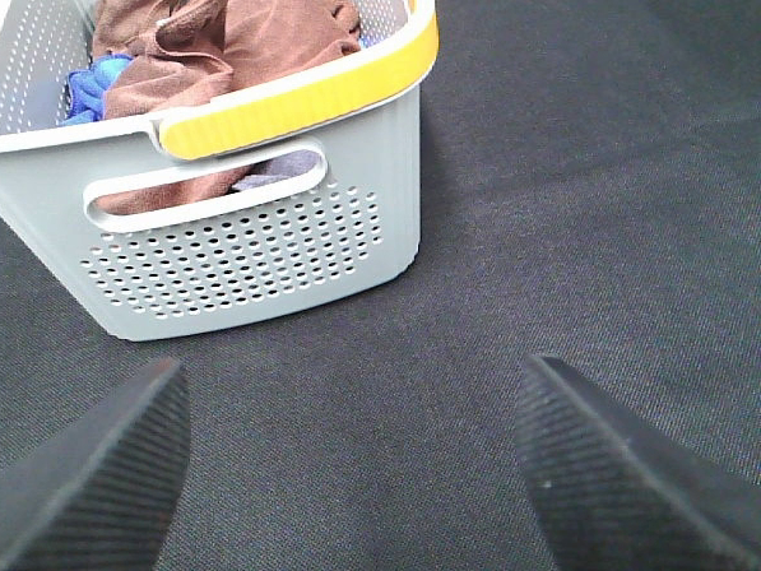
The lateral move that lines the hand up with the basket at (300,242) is 26 mm left.
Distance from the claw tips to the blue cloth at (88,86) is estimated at 442 mm.
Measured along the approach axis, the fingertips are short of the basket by 244 mm.
